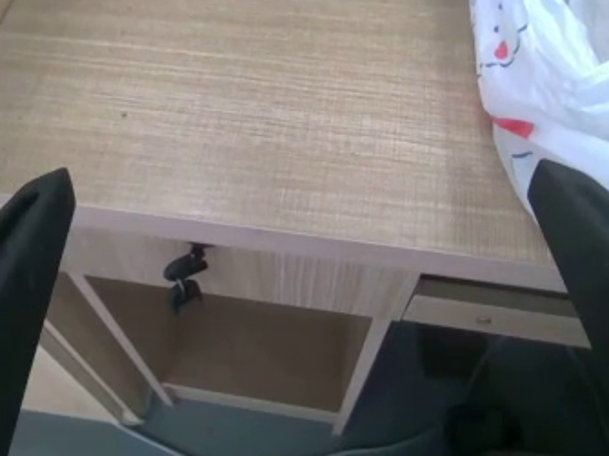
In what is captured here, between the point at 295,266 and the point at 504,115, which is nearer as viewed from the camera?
the point at 504,115

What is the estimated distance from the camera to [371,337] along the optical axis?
560 mm

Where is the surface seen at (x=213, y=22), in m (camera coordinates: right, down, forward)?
(-0.065, -0.144, 0.417)

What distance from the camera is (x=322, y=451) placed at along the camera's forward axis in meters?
0.953

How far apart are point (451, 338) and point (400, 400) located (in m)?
0.142

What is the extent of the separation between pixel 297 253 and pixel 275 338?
0.564 meters

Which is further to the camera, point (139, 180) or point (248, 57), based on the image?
point (248, 57)

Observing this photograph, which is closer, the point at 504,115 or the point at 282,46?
the point at 504,115

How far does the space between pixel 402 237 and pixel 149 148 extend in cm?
15.8

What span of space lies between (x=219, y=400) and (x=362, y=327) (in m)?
0.395

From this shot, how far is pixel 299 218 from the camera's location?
0.341 m

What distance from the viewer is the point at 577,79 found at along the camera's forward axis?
0.247 metres

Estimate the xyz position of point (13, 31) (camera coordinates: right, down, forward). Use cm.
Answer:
(-20.7, -13.9, 40.6)

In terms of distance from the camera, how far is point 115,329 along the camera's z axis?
0.644m

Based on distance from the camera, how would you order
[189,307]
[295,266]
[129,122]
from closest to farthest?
1. [129,122]
2. [295,266]
3. [189,307]

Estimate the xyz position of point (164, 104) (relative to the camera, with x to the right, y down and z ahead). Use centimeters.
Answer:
(-9.1, -7.9, 37.9)

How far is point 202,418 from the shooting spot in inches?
38.01

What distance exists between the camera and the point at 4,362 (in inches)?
3.52

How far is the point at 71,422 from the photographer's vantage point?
95.2 centimetres

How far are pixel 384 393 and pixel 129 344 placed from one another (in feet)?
1.543

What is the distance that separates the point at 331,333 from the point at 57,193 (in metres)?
0.815

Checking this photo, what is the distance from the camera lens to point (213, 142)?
365 millimetres

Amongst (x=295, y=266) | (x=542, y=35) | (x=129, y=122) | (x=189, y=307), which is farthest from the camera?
(x=189, y=307)
